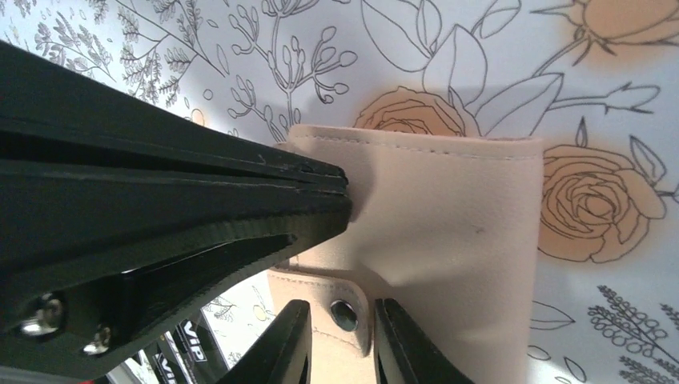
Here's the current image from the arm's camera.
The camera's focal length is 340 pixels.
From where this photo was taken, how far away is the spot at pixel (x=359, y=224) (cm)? 9.0 centimeters
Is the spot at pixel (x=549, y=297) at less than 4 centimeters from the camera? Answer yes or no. no
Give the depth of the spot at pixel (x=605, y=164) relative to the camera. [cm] 6.9 centimeters
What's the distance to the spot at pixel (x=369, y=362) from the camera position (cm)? 9.6 centimeters
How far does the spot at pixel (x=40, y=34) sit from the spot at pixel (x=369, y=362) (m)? 0.283 meters
